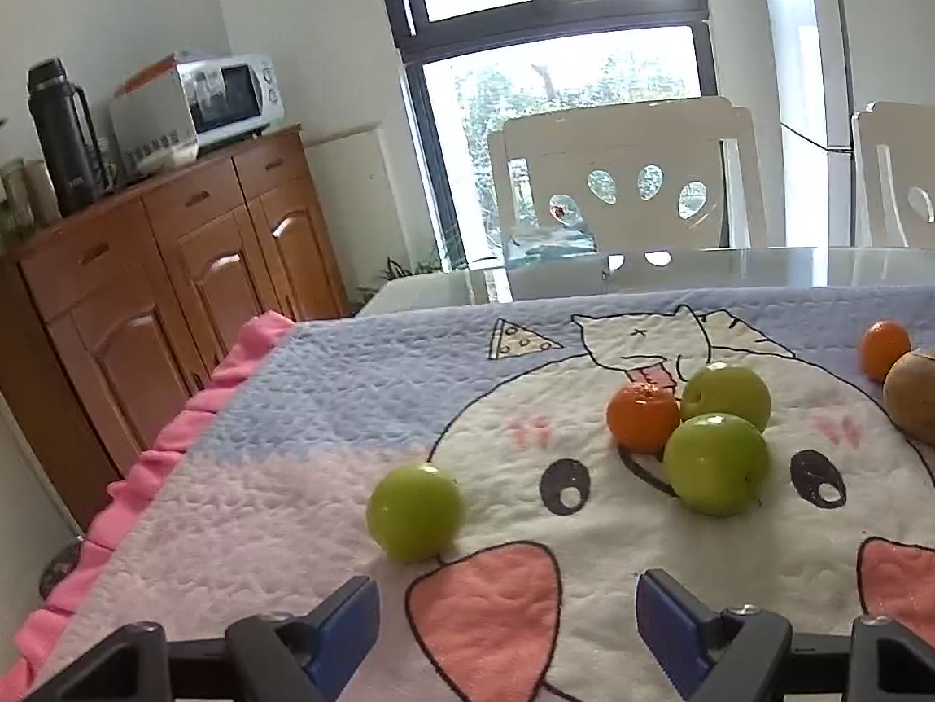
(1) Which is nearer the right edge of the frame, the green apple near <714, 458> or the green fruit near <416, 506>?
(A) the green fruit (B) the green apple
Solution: B
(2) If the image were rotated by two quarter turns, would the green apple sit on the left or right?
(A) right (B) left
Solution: B
